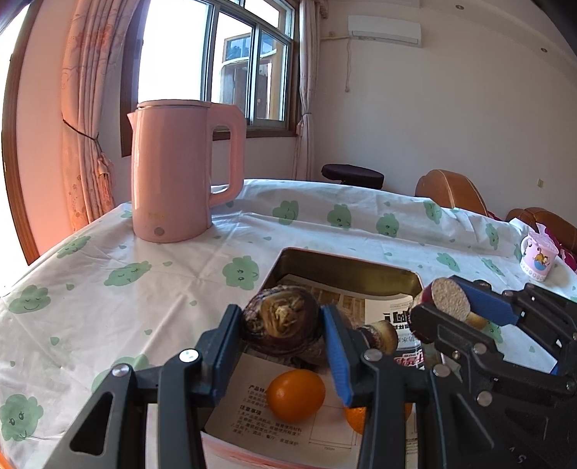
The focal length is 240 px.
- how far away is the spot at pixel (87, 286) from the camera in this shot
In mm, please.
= 203
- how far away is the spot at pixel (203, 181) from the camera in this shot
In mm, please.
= 344
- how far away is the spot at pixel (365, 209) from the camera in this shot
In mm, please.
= 418
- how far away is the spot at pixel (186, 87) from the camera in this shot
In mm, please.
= 1090
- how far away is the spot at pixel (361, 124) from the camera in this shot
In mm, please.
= 2237
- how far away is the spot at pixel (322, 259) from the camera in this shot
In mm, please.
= 245
